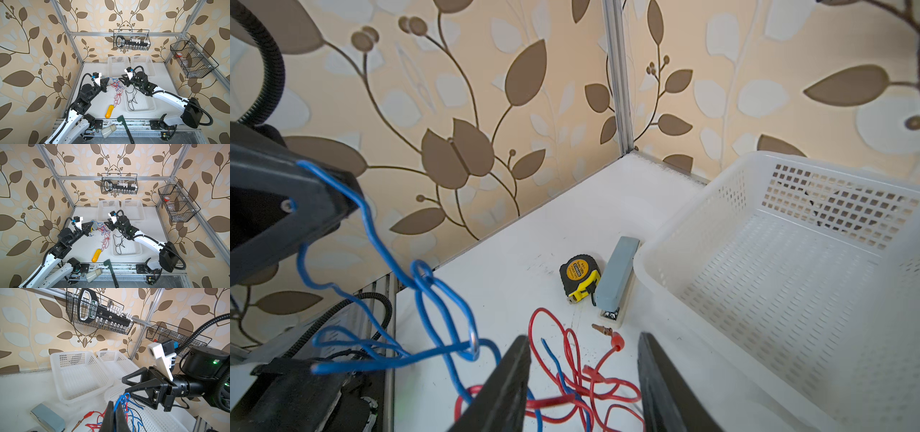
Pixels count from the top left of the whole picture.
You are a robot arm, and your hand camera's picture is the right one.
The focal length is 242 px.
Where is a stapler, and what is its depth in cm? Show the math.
Position in the image: (617, 272)
Endpoints: (604, 324), (627, 237)
Apparent size = √((627 - 604)² + (324 - 237)²) = 90 px
Physical size ≈ 14.4 cm
Depth = focal length × physical size / apparent size = 242 × 14.4 / 90 = 38.7 cm
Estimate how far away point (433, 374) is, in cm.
38.8
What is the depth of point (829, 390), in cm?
26.9
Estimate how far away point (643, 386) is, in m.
0.085
